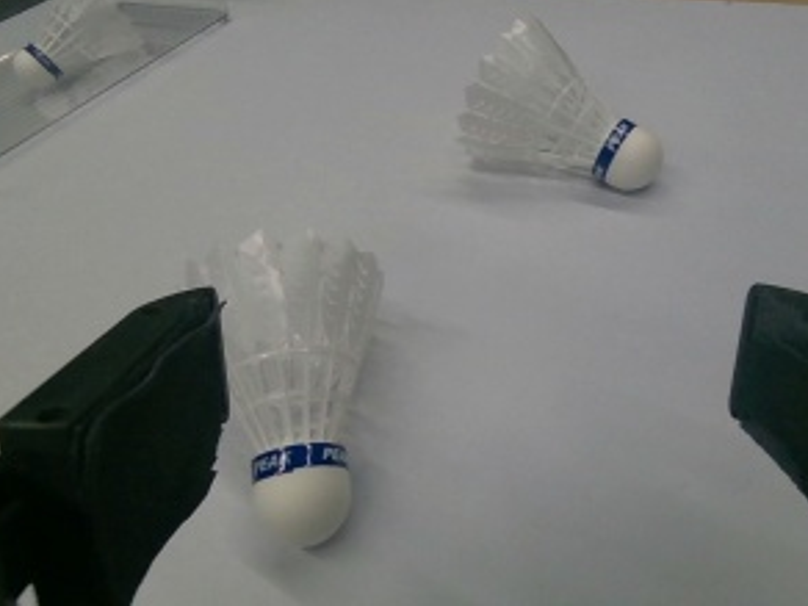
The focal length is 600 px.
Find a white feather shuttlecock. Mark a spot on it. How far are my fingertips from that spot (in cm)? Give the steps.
Where the fingertips would meet: pixel (475, 308), depth ≈ 11.2 cm
White feather shuttlecock: pixel (300, 286), depth ≈ 16.8 cm
Forward = object depth - fingertip depth = 16.8 - 11.2 = 5.6 cm
Right of the fingertips ≈ -4.5 cm
Down from the fingertips ≈ -0.3 cm
Distance = √(forward² + right² + down²) = √(5.6² + (-4.5)² + (-0.3)²) = 7.2 cm
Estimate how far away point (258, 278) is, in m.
0.168
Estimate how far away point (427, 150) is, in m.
0.295
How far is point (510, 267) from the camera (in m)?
0.231
